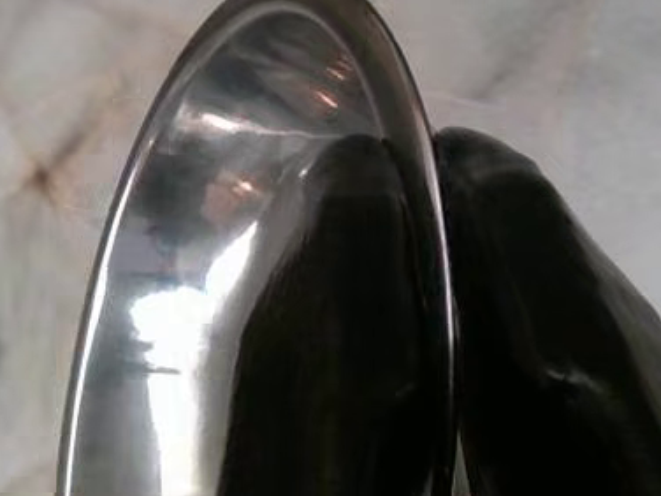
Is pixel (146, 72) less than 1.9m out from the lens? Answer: yes
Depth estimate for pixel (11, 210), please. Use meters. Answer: 0.888m
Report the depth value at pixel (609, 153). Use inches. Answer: 25.0in
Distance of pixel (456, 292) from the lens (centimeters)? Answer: 7.1cm
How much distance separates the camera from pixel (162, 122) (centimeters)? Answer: 20.7cm
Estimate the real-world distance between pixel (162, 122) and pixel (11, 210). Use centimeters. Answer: 76.6cm
